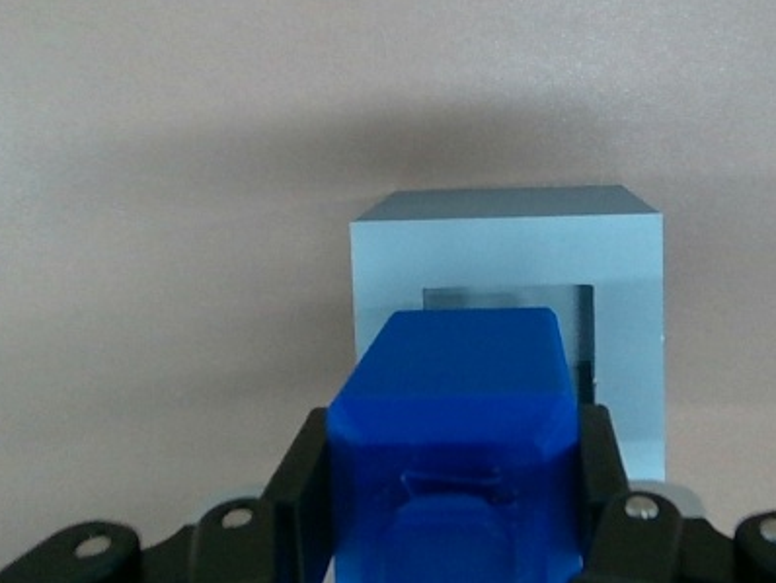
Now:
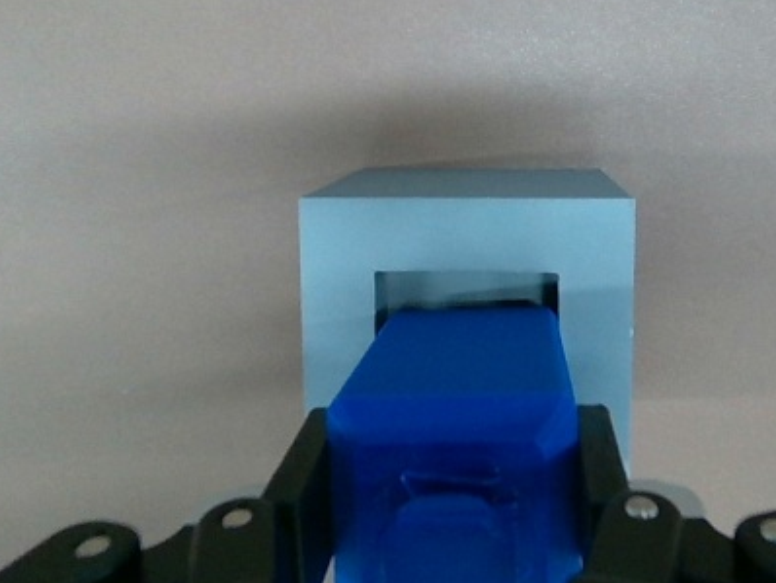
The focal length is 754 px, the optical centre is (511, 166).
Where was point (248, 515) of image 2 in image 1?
on the gripper
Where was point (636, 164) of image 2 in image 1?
[671, 184]
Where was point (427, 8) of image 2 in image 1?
[477, 34]
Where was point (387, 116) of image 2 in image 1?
[436, 134]
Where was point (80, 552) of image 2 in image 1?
on the gripper
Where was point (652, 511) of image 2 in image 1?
on the gripper
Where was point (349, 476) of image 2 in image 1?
on the gripper
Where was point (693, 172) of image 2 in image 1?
[724, 192]
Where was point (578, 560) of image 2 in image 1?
on the gripper
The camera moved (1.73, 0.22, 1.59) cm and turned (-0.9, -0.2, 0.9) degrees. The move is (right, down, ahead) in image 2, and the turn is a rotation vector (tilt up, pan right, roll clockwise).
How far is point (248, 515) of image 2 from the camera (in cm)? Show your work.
Match in image 1: it moves with the camera, so can't triangulate
Depth by eye ~ 10.8 cm
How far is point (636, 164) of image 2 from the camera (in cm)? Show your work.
Match in image 1: (671, 184)
Lens distortion: small
Corrected for the turn = (671, 184) rotated by (0.9, 0.2, -0.9) degrees = (674, 170)
Parallax in x = 674 - 636 = 38 px
Pixels from centre = 674 - 511 = 163 px
Depth = (focal length * move right - pixels from centre * move ahead) / parallax = (754 * 1.73 - 163 * 1.59) / 38 = (1304.42 - 259.17) / 38 = 1045.25 / 38 = 27.5 cm
